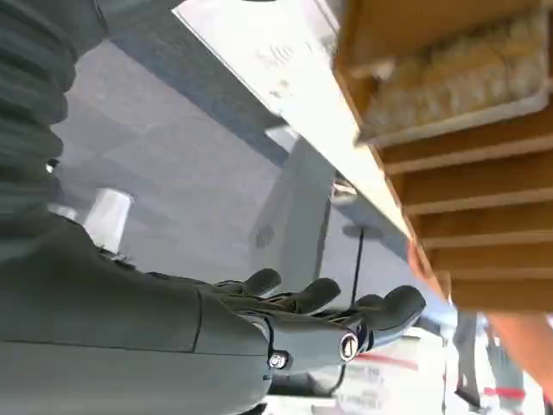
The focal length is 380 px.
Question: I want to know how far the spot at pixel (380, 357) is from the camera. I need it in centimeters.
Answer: 537.0 centimeters

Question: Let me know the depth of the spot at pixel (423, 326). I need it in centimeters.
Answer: 541.3 centimeters

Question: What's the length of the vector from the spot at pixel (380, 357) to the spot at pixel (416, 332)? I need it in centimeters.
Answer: 65.4 centimeters

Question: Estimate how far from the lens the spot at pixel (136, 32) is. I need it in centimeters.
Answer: 133.3 centimeters

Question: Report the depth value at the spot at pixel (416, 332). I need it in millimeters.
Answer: 5241 millimeters

